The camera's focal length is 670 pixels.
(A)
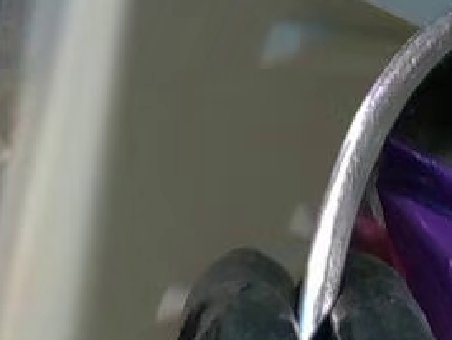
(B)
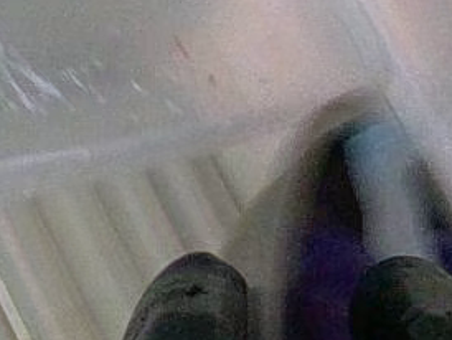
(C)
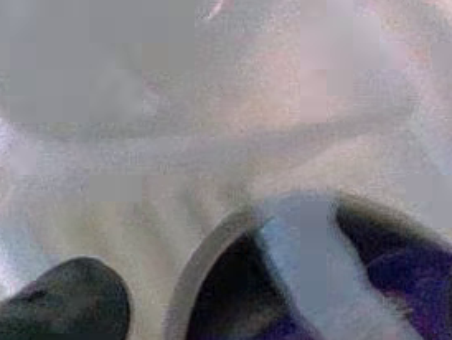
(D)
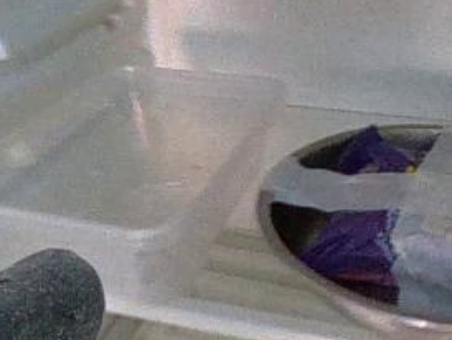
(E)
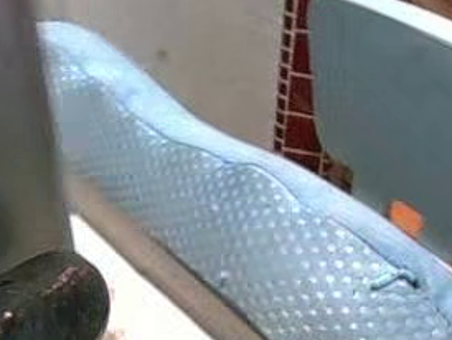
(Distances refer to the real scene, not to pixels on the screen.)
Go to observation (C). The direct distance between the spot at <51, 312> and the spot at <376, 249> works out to thirteen centimetres.
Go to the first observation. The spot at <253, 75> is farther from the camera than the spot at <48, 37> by six centimetres.
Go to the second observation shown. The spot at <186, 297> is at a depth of eight centimetres.
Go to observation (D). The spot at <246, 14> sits forty-eight centimetres from the camera.
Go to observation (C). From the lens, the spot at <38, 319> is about seven centimetres away.
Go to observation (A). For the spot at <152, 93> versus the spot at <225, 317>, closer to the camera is the spot at <225, 317>.
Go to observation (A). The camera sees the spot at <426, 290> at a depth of eleven centimetres.
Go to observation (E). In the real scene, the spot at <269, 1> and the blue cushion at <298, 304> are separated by fifty-one centimetres, point to point.
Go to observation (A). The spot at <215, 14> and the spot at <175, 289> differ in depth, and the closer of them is the spot at <215, 14>.
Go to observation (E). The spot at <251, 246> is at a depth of thirty centimetres.
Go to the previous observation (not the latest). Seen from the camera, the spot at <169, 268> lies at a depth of twenty-seven centimetres.
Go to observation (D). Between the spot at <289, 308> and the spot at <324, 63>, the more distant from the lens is the spot at <324, 63>.
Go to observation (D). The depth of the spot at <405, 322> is twenty-four centimetres.
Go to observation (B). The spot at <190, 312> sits seven centimetres from the camera.
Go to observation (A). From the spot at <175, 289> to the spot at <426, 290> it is nineteen centimetres.
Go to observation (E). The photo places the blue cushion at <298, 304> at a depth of twenty-nine centimetres.
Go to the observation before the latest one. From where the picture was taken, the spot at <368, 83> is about forty-seven centimetres away.
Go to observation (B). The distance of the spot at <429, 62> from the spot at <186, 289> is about twenty-three centimetres.
